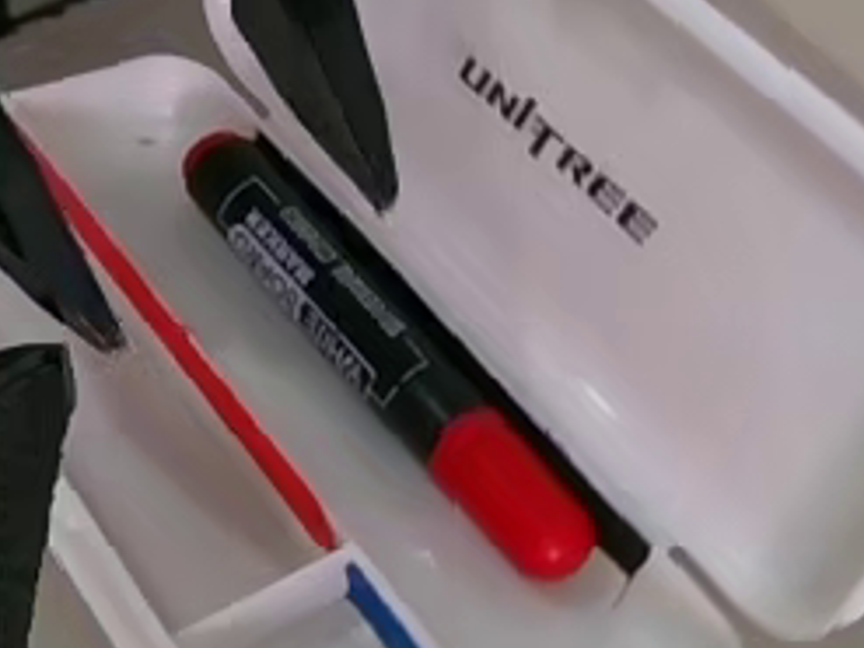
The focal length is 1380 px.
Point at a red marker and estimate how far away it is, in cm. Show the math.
Position in the image: (358, 320)
Endpoints: (355, 386), (418, 330)
Size in the image = √((418 − 355)² + (386 − 330)²) = 84 px
Real size ≈ 1.7 cm
Distance = focal length × real size / size in the image = 1380 × 1.7 / 84 = 27.9 cm
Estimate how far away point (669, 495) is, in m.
0.253
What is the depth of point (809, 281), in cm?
21.5
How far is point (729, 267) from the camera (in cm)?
22.9
